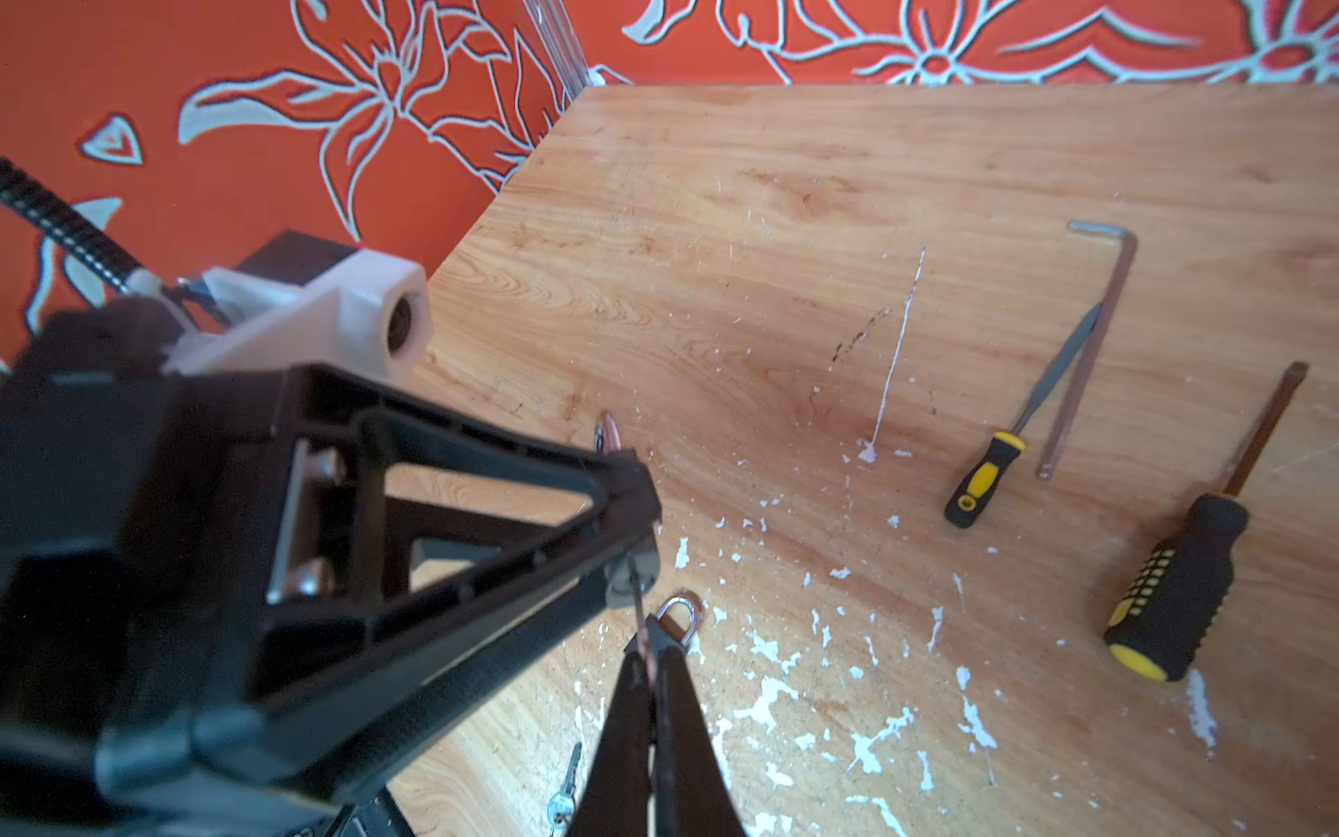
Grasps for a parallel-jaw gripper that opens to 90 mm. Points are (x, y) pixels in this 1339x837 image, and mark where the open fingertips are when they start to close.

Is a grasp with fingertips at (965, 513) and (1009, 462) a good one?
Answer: No

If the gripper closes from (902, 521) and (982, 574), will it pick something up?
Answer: No

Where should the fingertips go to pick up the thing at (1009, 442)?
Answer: [[949, 465], [1016, 505]]

